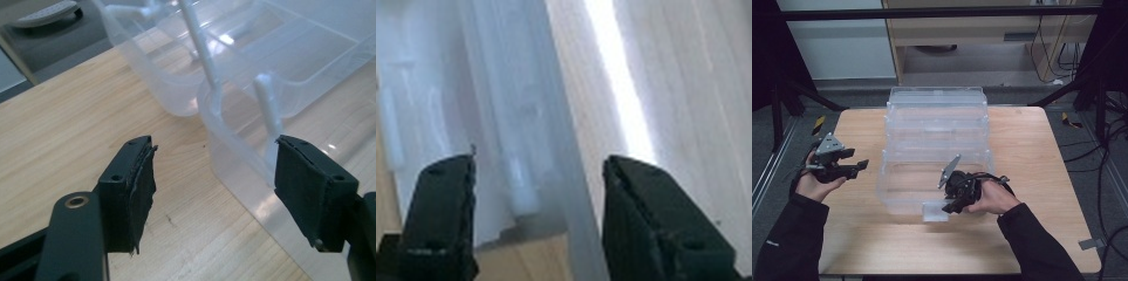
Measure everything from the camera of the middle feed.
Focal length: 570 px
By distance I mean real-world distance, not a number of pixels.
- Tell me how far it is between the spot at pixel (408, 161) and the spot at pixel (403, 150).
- Approximately 0.3 cm.
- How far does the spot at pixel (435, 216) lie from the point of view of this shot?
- Approximately 7.9 cm.
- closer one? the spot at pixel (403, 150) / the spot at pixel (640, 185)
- The spot at pixel (640, 185).
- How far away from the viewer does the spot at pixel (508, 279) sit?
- Approximately 17.7 cm.
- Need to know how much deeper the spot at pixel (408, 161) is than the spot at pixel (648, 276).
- Approximately 4.2 cm.
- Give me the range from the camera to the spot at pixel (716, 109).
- Approximately 19.4 cm.
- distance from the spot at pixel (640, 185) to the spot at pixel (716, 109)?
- Approximately 10.9 cm.
